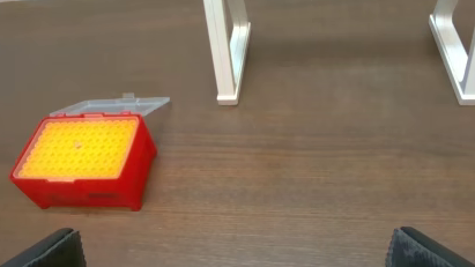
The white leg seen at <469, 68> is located 41 centimetres from the end effector's fingertips.
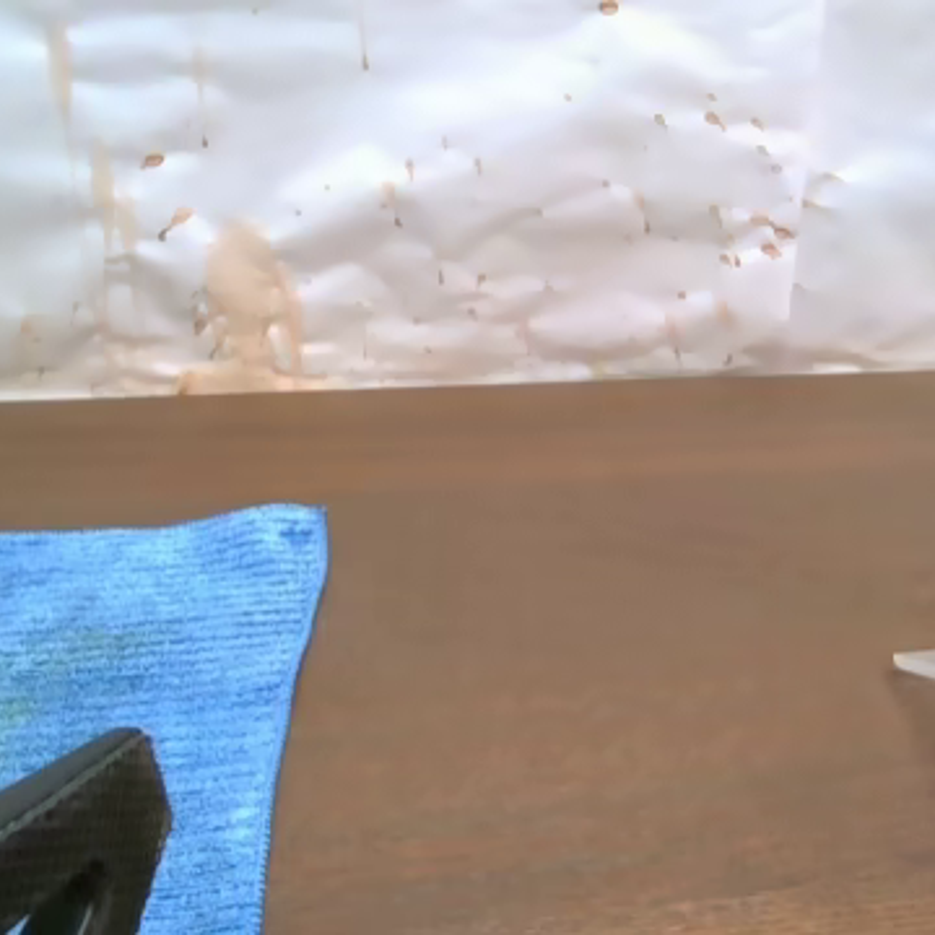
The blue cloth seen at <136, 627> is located 34 centimetres from the end effector's fingertips.
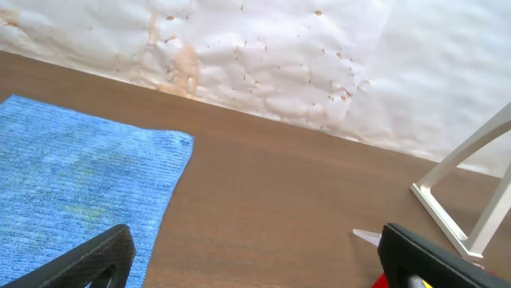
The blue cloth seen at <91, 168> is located 32 centimetres from the end effector's fingertips.
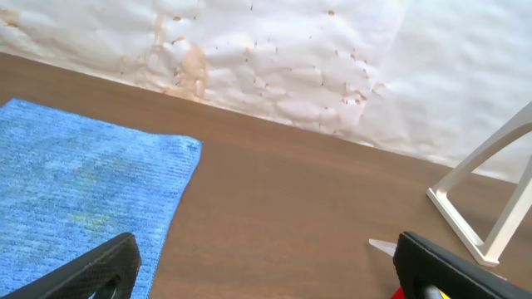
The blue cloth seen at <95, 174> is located 32 centimetres from the end effector's fingertips.
